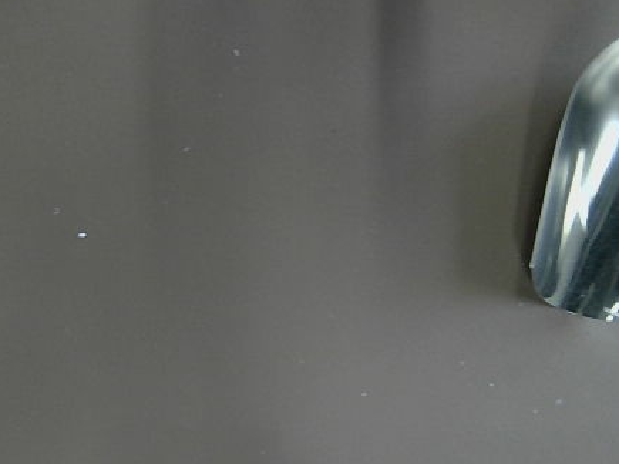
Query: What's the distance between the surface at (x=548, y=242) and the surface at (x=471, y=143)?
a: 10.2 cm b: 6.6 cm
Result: b
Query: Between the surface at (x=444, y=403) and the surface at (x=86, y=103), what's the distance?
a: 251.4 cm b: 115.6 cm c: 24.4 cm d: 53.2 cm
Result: c
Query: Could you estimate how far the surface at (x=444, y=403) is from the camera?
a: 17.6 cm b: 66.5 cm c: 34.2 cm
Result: c
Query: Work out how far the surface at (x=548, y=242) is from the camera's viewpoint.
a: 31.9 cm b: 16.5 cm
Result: a
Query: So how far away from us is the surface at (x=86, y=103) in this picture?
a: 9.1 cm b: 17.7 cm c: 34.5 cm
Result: c
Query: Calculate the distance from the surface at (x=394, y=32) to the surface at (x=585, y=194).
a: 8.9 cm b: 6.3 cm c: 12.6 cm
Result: c
